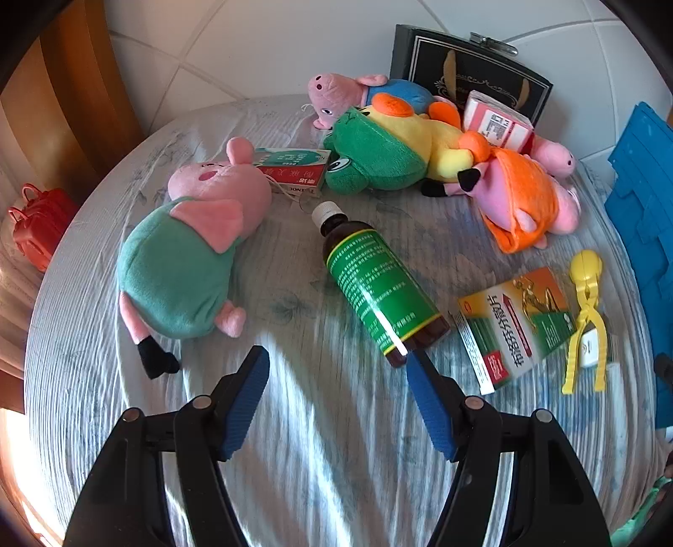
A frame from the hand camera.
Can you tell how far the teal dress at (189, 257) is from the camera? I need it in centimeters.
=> 15.9 cm
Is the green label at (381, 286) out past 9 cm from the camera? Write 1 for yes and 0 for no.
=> 1
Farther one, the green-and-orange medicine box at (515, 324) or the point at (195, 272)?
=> the green-and-orange medicine box at (515, 324)
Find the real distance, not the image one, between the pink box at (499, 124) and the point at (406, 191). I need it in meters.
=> 0.154 m
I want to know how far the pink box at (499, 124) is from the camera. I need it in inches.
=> 8.7 in
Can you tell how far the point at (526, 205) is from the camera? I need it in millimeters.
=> 196 mm
